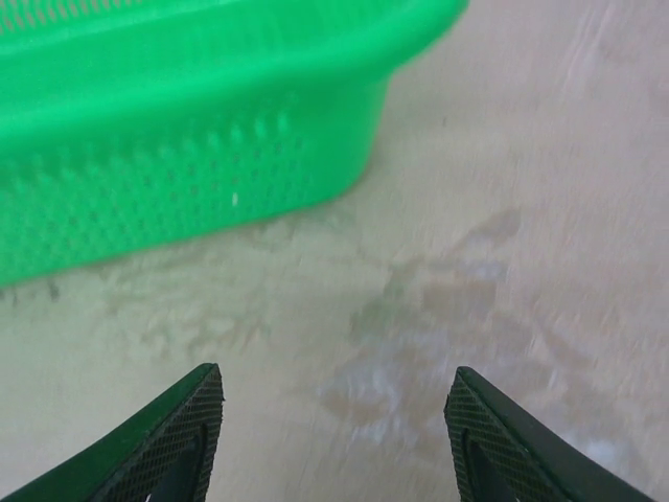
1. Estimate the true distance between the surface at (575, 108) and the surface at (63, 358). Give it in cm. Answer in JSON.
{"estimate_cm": 26.6}
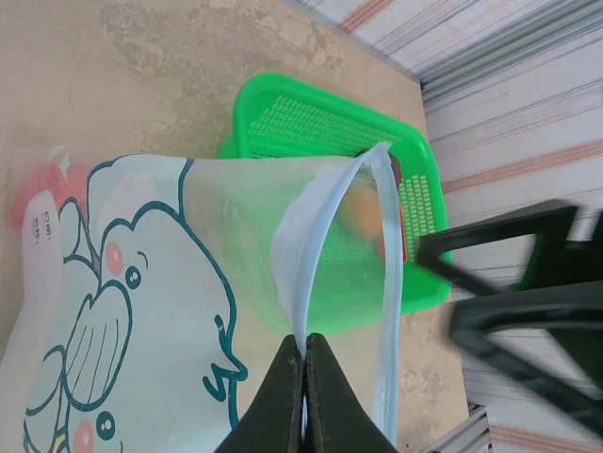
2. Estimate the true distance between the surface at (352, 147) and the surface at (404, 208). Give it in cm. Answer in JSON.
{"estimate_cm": 13.9}
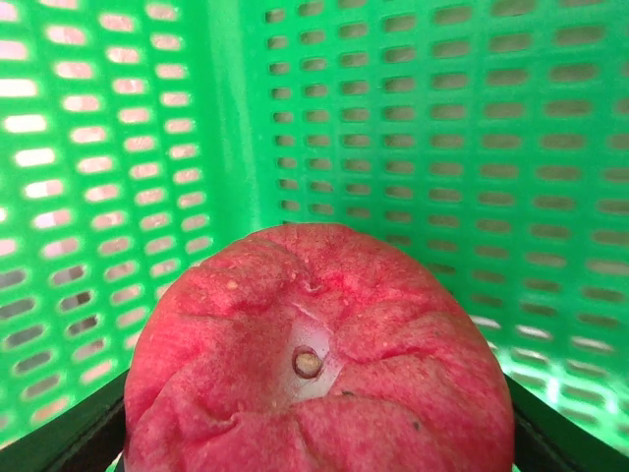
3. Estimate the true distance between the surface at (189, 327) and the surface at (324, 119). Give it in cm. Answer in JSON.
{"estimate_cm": 6.3}
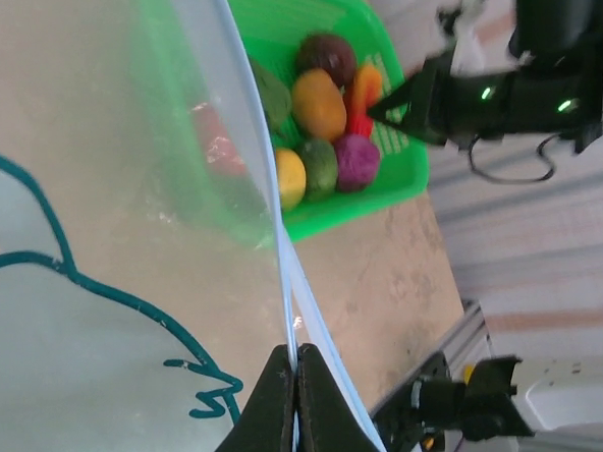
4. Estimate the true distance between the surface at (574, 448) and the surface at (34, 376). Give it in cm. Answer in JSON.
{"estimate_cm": 82.7}
